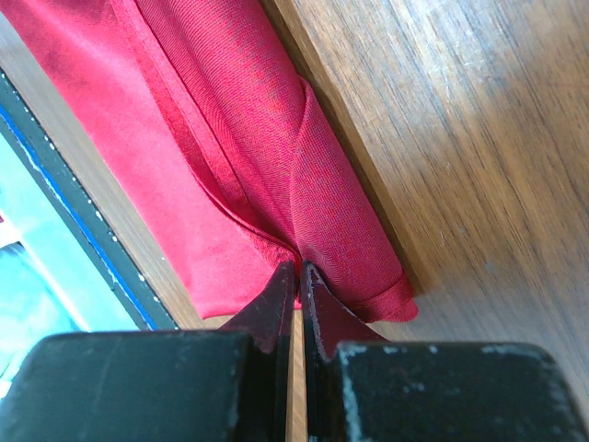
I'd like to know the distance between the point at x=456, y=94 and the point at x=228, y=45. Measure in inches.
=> Roughly 3in.
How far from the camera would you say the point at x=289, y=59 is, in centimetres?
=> The camera is 11cm from the point at x=289, y=59.
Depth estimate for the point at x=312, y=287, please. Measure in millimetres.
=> About 112mm.
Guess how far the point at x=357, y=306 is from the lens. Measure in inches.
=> 5in or so.
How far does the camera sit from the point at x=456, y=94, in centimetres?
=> Depth: 9cm.
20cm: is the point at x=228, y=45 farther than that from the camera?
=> no
